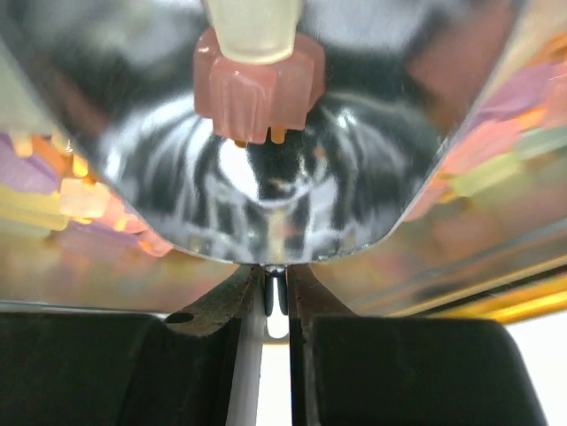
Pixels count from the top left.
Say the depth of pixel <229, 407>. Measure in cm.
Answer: 6.1
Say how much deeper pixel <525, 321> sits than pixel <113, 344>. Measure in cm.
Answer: 28.2
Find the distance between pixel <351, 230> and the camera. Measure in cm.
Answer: 11.0
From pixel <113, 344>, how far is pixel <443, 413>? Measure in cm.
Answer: 3.1
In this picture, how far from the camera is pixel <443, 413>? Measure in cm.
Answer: 3.0
